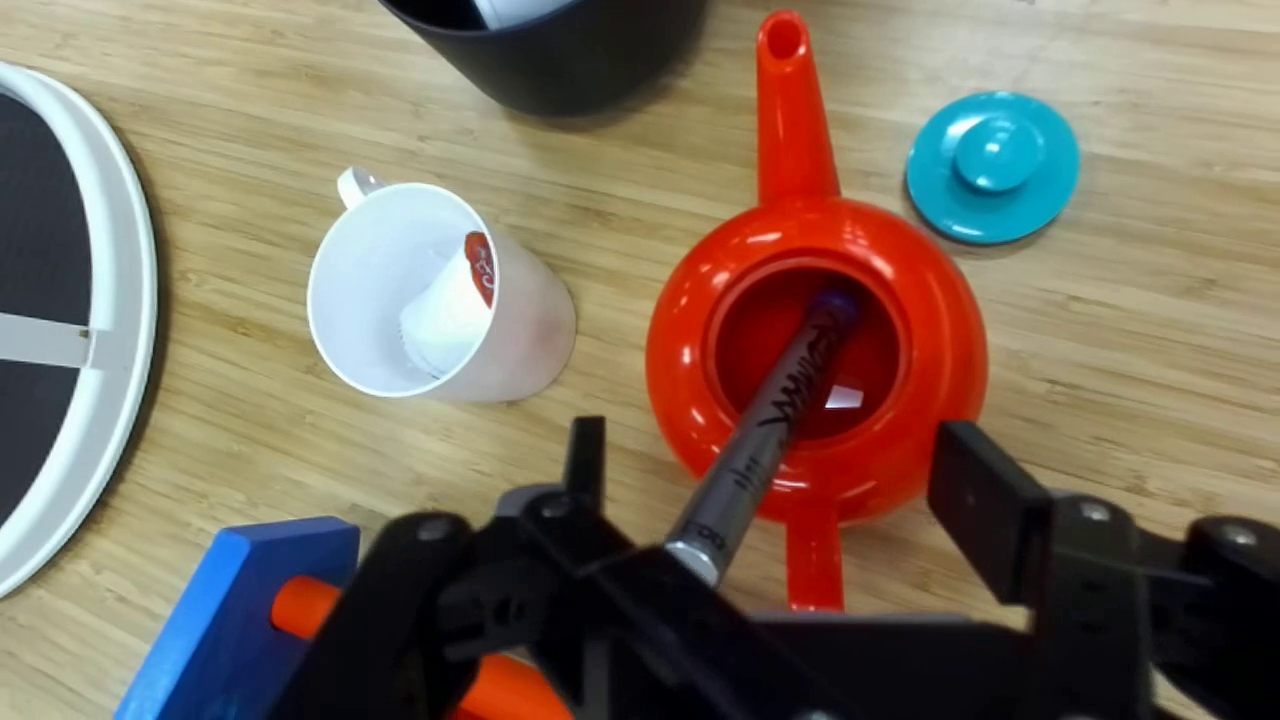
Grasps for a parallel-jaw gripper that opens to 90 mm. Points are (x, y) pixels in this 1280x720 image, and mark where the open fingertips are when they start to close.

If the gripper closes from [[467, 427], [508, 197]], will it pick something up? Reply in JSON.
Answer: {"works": true}

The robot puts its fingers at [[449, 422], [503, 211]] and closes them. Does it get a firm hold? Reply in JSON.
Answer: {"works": true}

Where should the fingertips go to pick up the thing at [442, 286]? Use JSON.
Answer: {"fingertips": [[431, 423], [510, 207]]}

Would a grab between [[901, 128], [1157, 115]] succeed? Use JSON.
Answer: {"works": false, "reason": "slips"}

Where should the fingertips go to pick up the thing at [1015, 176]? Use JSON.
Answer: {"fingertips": [[886, 137], [1098, 211]]}

